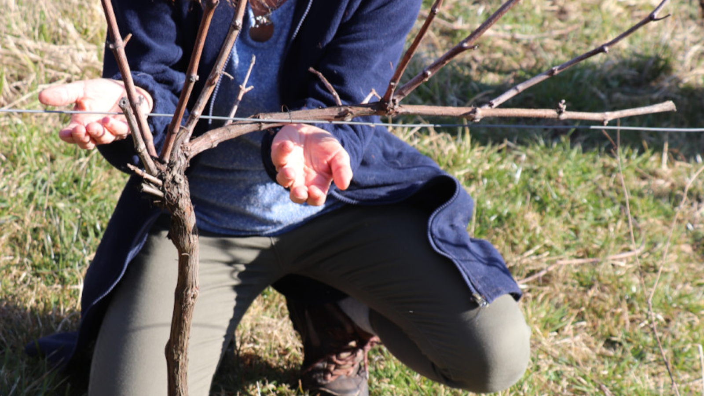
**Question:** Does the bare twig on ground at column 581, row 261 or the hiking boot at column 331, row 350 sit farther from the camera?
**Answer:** bare twig on ground

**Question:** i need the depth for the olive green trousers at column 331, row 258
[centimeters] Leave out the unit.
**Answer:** 156.2

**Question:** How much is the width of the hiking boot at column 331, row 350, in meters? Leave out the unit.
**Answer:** 0.125

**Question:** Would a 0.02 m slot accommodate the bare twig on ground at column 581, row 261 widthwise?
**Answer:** yes

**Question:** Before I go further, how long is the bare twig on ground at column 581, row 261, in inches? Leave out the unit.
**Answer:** 10.2

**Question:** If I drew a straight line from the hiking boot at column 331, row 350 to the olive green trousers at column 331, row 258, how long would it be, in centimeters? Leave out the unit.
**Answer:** 17.7

